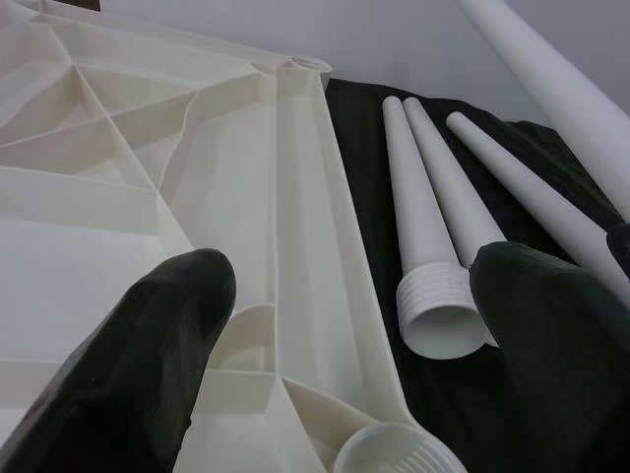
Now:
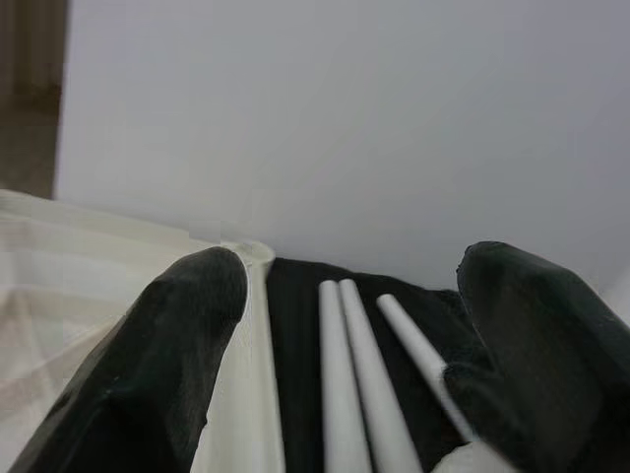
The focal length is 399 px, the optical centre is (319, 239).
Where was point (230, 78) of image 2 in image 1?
out of view
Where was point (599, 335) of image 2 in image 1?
on the gripper
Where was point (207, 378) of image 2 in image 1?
on the gripper
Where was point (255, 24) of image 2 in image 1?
out of view
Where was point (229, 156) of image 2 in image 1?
out of view
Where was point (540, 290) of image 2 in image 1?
on the gripper
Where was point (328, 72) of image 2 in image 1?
out of view
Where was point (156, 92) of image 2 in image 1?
out of view
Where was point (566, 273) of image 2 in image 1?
on the gripper
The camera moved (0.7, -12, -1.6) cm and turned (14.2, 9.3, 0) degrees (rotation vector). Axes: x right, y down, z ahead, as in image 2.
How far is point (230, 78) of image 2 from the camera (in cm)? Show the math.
In image 1: out of view, so can't triangulate
Estimated depth ≈ 45.9 cm
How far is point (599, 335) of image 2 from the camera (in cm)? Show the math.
In image 1: it moves with the camera, so can't triangulate
Estimated depth ≈ 6.1 cm
